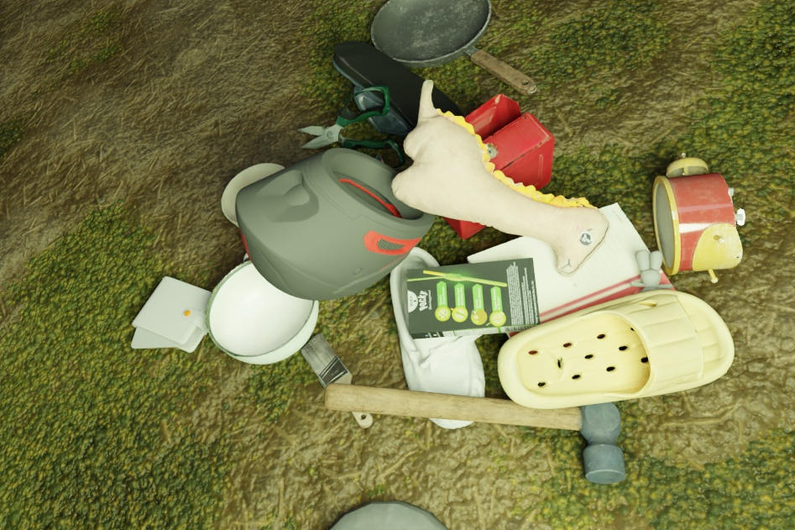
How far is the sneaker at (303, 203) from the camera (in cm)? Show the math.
Edges: (226, 210), (401, 210)
Physical span parallel to the image plane ~ 25.0 cm
Span in the image = 401 - 226 = 175 px
Focal length ~ 770 px
Distance from the camera = focal length * physical span / span in the image = 770 * 25.0 / 175 = 110.0 cm
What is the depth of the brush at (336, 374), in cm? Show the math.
Edges: (308, 340), (370, 426)
Physical span parallel to the image plane ~ 13.5 cm
Span in the image = sqrt((370 - 308)**2 + (426 - 340)**2) = 106 px
Distance from the camera = focal length * physical span / span in the image = 770 * 13.5 / 106 = 98.1 cm
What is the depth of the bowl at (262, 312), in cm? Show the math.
Edges: (212, 290), (303, 346)
Physical span parallel to the image plane ~ 14.3 cm
Span in the image = sqrt((303 - 212)**2 + (346 - 290)**2) = 107 px
Distance from the camera = focal length * physical span / span in the image = 770 * 14.3 / 107 = 102.9 cm
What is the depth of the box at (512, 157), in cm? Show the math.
Edges: (446, 219), (554, 144)
Physical span parallel to the image plane ~ 17.6 cm
Span in the image = sqrt((554 - 446)**2 + (219 - 144)**2) = 131 px
Distance from the camera = focal length * physical span / span in the image = 770 * 17.6 / 131 = 103.5 cm
